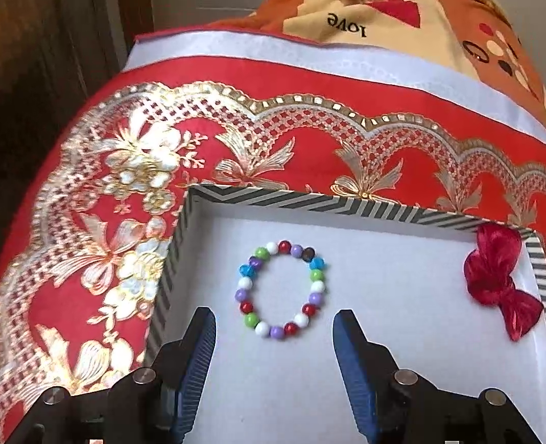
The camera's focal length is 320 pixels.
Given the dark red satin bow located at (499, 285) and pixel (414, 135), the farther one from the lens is pixel (414, 135).
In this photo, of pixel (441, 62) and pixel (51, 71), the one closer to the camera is pixel (441, 62).
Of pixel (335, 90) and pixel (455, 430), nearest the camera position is pixel (455, 430).
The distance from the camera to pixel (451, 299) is 22.3 centimetres.
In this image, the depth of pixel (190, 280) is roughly 20.7 centimetres.
